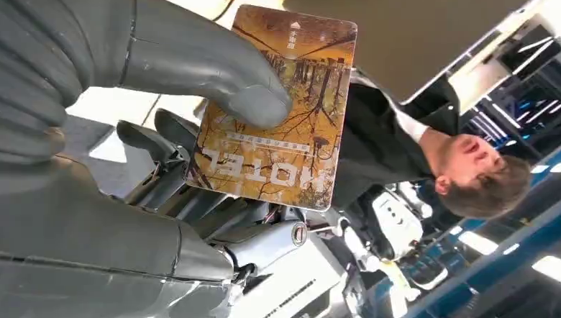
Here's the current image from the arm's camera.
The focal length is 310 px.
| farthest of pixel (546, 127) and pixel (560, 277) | pixel (546, 127) |
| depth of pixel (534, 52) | 8.4 feet |
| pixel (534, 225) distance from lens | 11.0 feet |
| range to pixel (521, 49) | 8.4 feet |
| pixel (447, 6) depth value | 1.1 feet |
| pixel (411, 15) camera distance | 1.1 feet |
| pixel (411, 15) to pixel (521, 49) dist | 9.8 feet |
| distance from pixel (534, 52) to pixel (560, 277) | 6.2 feet |
